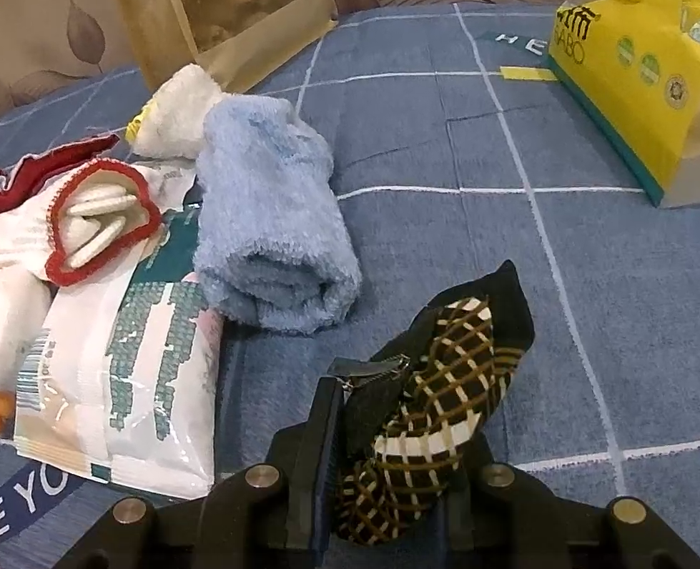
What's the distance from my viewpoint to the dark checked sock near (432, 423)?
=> 7.6 cm.
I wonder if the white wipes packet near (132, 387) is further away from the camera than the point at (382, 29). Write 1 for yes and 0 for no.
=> 0
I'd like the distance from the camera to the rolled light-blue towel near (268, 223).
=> 13.2 cm.
